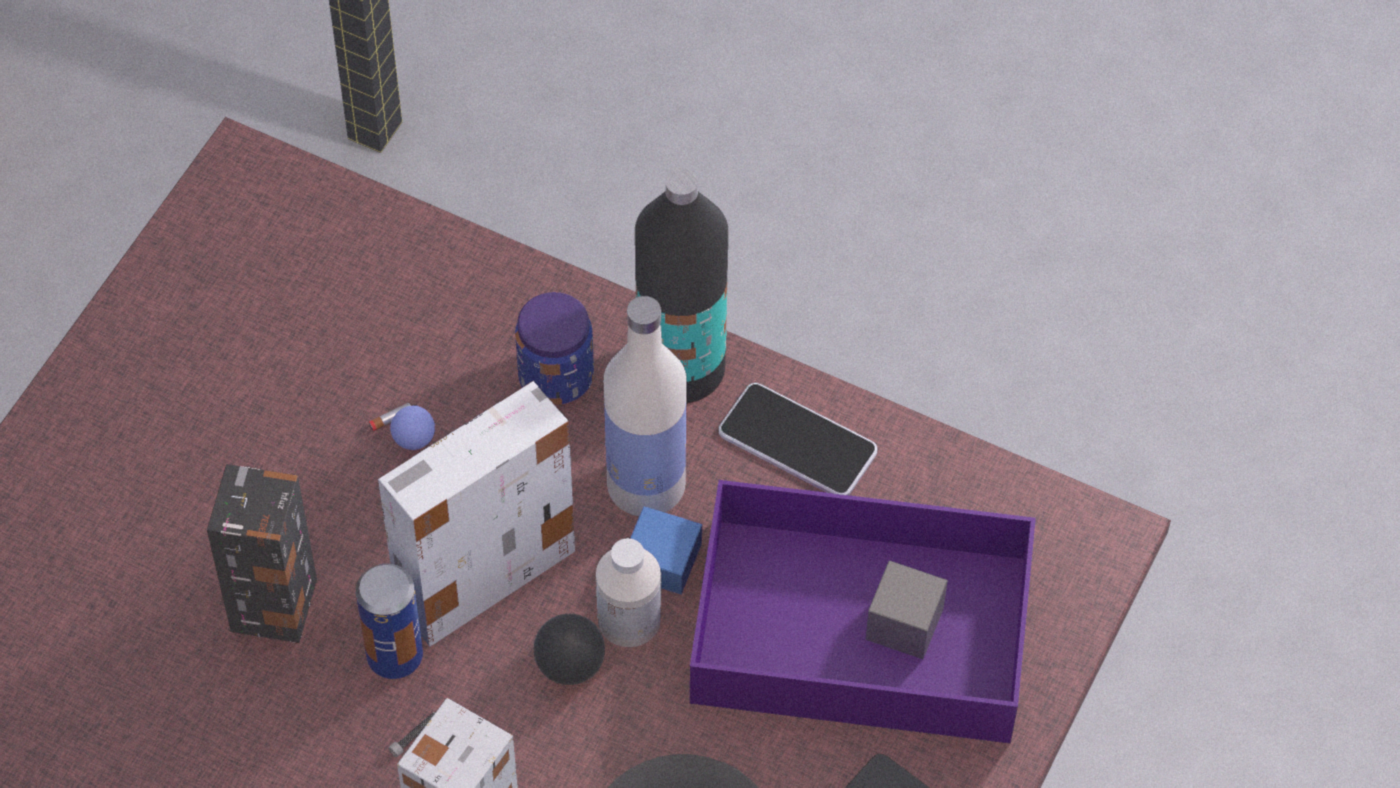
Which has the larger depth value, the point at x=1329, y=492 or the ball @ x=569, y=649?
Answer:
The point at x=1329, y=492
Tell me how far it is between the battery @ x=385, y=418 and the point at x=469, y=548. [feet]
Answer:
Around 0.9 feet
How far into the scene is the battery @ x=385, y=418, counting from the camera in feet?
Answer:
Around 10.7 feet
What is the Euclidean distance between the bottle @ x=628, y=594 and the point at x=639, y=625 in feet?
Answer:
Around 0.2 feet
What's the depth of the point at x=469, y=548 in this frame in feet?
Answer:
Around 10.0 feet
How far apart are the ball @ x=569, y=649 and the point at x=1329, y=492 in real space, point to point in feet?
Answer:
Around 5.2 feet
